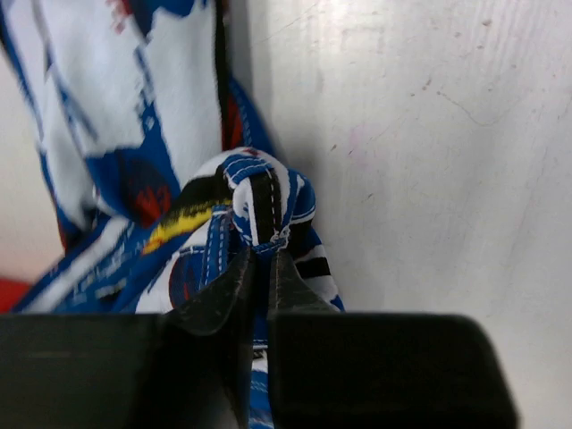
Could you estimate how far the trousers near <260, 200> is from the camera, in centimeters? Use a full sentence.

Measured from the camera, the trousers near <260, 200> is 12.5 cm away.

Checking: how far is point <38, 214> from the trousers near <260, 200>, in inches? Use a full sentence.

In the real scene, point <38, 214> and the trousers near <260, 200> are separated by 10.0 in, point to point.

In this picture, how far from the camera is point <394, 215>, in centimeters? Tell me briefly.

The range from the camera to point <394, 215> is 21.4 cm.

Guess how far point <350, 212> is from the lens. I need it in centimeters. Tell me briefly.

In camera coordinates, point <350, 212> has a depth of 21.9 cm.

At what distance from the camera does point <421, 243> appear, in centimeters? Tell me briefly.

The camera is separated from point <421, 243> by 21.8 cm.

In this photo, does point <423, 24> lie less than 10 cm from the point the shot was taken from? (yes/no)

no

